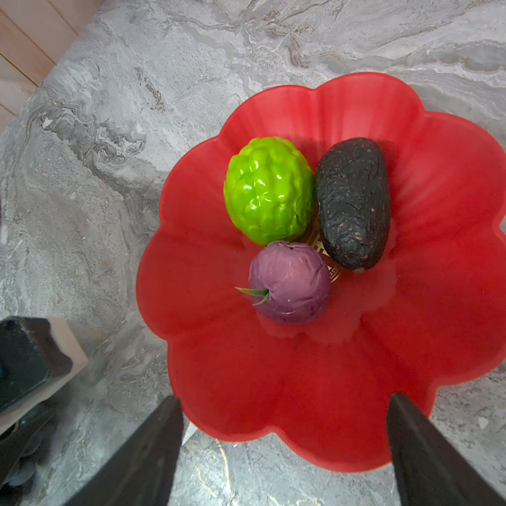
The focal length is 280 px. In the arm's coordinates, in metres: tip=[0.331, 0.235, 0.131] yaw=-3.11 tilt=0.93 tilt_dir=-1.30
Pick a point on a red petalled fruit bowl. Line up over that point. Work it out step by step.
Red petalled fruit bowl: at (423, 321)
Where the gripper would land: (323, 398)
Offset right in the picture ≈ 0.064 m
Offset up in the picture ≈ 0.040 m
Picture right, in the arm's axes = (cos(yaw), sin(yaw)) = (cos(-3.11), sin(-3.11)) = (-1.000, -0.032)
Picture up, in the arm's axes = (-sin(yaw), cos(yaw)) = (0.032, -1.000)
Move = offset right · picture right + offset up · picture up = 0.064 · (-1.000, -0.032) + 0.040 · (0.032, -1.000) = (-0.063, -0.042) m
New position = tip + move = (0.331, 0.235) + (-0.063, -0.042) = (0.268, 0.193) m
Distance to move = √((-0.063)² + (-0.042)²) = 0.076 m
Already lined up (within 0.02 m)? 0.076 ≥ 0.02, so no
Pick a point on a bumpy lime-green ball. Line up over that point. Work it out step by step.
Bumpy lime-green ball: at (268, 191)
Where the gripper would land: (323, 398)
Offset right in the picture ≈ -0.022 m
Offset up in the picture ≈ 0.119 m
Picture right, in the arm's axes = (cos(yaw), sin(yaw)) = (cos(-3.11), sin(-3.11)) = (-1.000, -0.032)
Picture up, in the arm's axes = (-sin(yaw), cos(yaw)) = (0.032, -1.000)
Move = offset right · picture right + offset up · picture up = -0.022 · (-1.000, -0.032) + 0.119 · (0.032, -1.000) = (0.026, -0.118) m
New position = tip + move = (0.331, 0.235) + (0.026, -0.118) = (0.357, 0.117) m
Distance to move = √(0.026² + (-0.118)²) = 0.121 m
Already lined up (within 0.02 m)? 0.121 ≥ 0.02, so no
